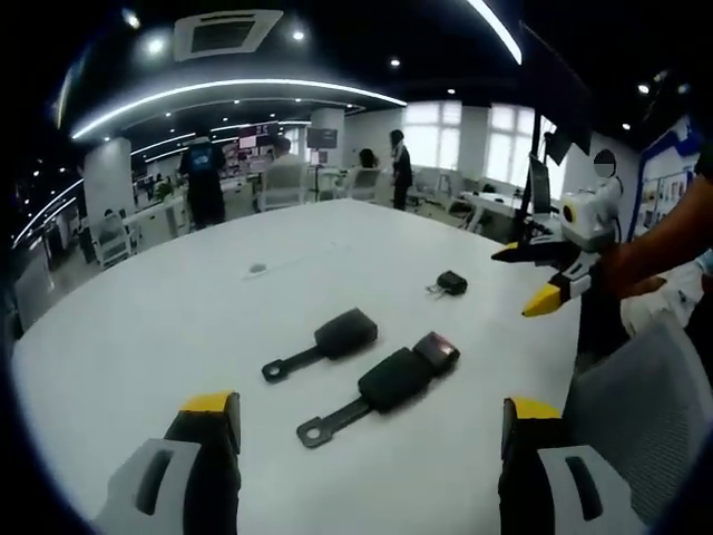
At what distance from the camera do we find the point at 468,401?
22.8 centimetres

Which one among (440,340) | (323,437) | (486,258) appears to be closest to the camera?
(323,437)

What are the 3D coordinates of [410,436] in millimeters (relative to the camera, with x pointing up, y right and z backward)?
(-149, 43, -195)

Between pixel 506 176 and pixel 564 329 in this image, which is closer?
pixel 564 329

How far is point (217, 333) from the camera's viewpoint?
28.8 centimetres

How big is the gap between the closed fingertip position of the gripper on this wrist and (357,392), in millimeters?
138

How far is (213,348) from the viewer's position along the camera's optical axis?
0.26 m

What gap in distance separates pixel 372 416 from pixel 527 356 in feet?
0.81

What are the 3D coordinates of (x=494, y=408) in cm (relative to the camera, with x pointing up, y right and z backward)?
(-14.2, 14.7, -21.6)

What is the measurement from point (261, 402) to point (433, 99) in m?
6.28

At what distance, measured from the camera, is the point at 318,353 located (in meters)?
0.28

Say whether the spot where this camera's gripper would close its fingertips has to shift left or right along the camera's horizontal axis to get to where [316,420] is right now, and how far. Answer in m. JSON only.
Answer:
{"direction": "left", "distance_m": 0.053}

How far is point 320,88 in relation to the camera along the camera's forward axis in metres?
3.97

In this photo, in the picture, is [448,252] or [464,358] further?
[448,252]

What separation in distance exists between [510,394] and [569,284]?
15.1 cm

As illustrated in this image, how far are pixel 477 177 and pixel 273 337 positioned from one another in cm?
529.7

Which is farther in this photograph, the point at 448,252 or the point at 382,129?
the point at 382,129

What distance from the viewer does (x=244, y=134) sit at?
425.8cm

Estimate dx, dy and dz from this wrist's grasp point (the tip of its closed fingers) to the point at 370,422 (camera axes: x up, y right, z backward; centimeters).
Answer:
(-8.0, 0.0, -9.2)

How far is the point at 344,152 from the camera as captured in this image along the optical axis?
6.35 meters

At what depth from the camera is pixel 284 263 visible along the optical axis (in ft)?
1.59

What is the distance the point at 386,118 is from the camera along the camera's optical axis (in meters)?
5.17

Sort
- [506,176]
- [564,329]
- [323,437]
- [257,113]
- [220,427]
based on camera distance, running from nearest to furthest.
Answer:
[220,427], [323,437], [564,329], [506,176], [257,113]

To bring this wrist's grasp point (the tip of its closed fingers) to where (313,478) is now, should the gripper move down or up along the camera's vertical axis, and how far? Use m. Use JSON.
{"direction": "down", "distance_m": 0.111}

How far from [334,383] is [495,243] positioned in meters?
0.70

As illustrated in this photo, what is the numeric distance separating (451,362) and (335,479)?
0.19m

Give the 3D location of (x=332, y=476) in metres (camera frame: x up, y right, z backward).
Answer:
(-0.168, -0.030, -0.155)
